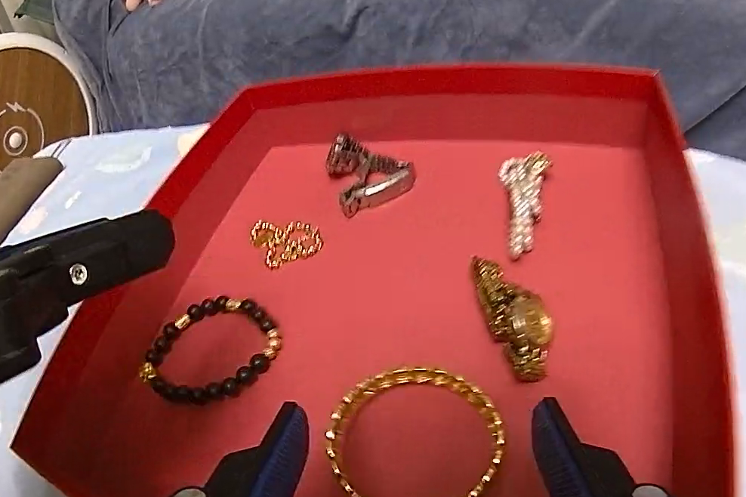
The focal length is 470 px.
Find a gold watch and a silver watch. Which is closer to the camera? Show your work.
Gold watch: at (516, 319), depth: about 16.6 cm
Silver watch: at (368, 174), depth: about 24.4 cm
Depths: 16.6 < 24.4
Closer: gold watch
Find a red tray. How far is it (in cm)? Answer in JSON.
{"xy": [709, 278], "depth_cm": 12.2}
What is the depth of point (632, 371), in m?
0.157
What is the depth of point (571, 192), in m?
0.216
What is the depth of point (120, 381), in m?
0.186
